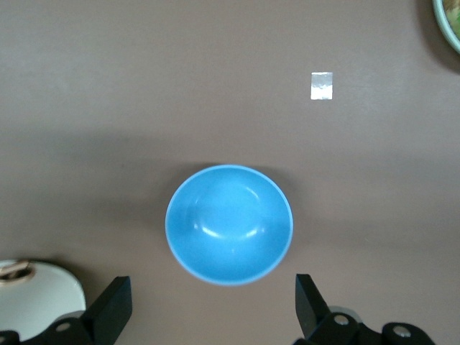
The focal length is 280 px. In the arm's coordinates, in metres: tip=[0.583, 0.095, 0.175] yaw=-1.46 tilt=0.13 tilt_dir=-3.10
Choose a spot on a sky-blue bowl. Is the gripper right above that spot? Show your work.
Sky-blue bowl: at (231, 223)
Spot straight below the gripper: (224, 197)
Offset right in the picture ≈ 0.007 m
Offset up in the picture ≈ -0.032 m
Picture right, in the arm's axes = (cos(yaw), sin(yaw)) = (cos(-1.46), sin(-1.46)) = (0.111, -0.994)
Picture up, in the arm's axes = (-sin(yaw), cos(yaw)) = (0.994, 0.111)
Move = offset right · picture right + offset up · picture up = 0.007 · (0.111, -0.994) + (-0.032) · (0.994, 0.111) = (-0.031, -0.011) m
Target = tip + move = (0.583, 0.095) + (-0.031, -0.011) = (0.552, 0.084) m
Distance to move = √((-0.031)² + (-0.011)²) = 0.033 m
Lined up (within 0.02 m)? 0.033 ≥ 0.02, so no
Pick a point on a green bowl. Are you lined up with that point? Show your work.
Green bowl: at (448, 29)
Spot straight below the gripper: (224, 197)
Offset right in the picture ≈ 0.231 m
Offset up in the picture ≈ 0.179 m
Picture right, in the arm's axes = (cos(yaw), sin(yaw)) = (cos(-1.46), sin(-1.46)) = (0.111, -0.994)
Picture up, in the arm's axes = (-sin(yaw), cos(yaw)) = (0.994, 0.111)
Move = offset right · picture right + offset up · picture up = 0.231 · (0.111, -0.994) + 0.179 · (0.994, 0.111) = (0.204, -0.210) m
Target = tip + move = (0.583, 0.095) + (0.204, -0.210) = (0.787, -0.115) m
Distance to move = √(0.204² + (-0.210)²) = 0.293 m
Lined up (within 0.02 m)? 0.293 ≥ 0.02, so no
